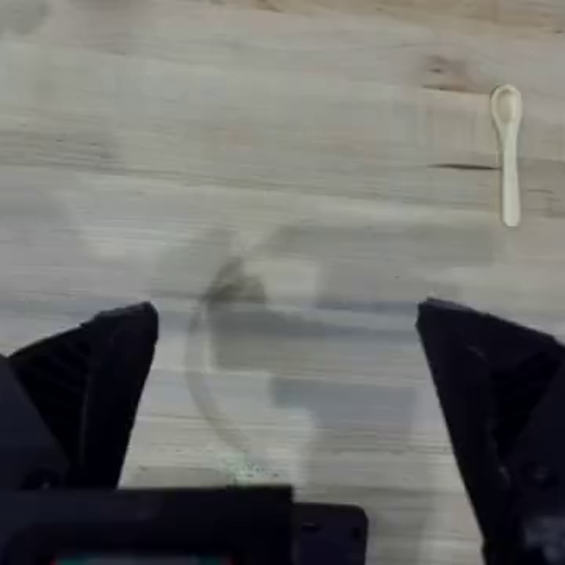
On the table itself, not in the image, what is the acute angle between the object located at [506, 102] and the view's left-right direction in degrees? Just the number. 90
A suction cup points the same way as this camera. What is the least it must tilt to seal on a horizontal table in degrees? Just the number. 5
